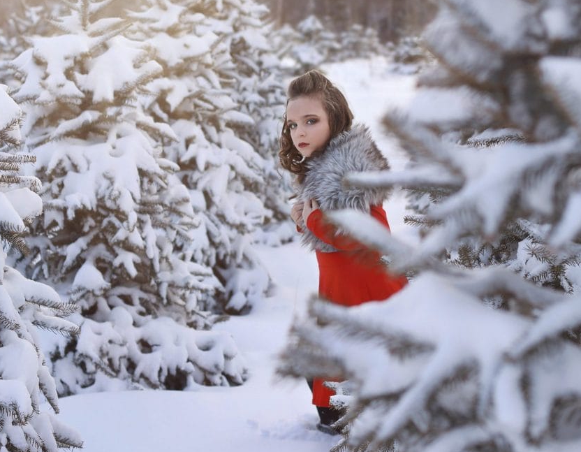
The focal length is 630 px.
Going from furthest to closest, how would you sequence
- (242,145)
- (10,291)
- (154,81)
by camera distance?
1. (242,145)
2. (154,81)
3. (10,291)

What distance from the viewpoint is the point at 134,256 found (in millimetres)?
4884

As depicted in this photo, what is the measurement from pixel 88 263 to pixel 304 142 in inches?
86.9

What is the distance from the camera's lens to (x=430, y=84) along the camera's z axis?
45.7 inches

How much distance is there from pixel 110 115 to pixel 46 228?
98 cm

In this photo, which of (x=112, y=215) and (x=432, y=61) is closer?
(x=432, y=61)

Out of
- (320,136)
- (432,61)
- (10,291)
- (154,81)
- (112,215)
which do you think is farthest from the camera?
(154,81)

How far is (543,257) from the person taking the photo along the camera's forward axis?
202 cm

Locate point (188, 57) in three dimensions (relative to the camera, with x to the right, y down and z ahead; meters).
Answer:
(-1.20, -1.98, 7.40)

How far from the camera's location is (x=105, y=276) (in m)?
5.03

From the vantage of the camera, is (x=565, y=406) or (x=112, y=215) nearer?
(x=565, y=406)

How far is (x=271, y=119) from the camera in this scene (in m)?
11.2

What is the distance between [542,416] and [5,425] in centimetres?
237

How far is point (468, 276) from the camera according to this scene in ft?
3.86

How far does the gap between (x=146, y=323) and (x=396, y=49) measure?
43238mm

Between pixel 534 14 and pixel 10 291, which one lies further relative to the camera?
pixel 10 291

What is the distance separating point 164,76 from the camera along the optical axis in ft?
23.8

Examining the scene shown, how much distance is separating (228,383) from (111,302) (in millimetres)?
1206

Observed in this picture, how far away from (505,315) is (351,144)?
2.34 m

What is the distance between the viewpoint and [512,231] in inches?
104

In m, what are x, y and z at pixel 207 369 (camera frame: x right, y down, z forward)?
(-0.69, 1.18, 5.19)

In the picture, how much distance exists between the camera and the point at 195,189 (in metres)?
7.92

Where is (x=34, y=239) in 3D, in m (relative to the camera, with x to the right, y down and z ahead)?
(-1.98, 0.10, 4.93)
